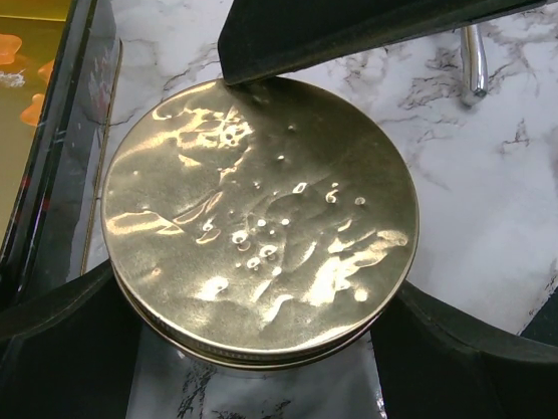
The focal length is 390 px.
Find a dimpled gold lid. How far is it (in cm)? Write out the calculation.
Location: (260, 210)
Endpoints: (104, 226), (417, 215)
Size in pixels = sqrt((417 - 104)^2 + (226 - 215)^2) = 313 px
Real size: about 7.8 cm
Depth = focal length * real size / size in pixels = 390 * 7.8 / 313 = 9.7 cm
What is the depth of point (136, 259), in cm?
9.0
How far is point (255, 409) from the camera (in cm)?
13.8
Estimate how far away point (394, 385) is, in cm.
10.8
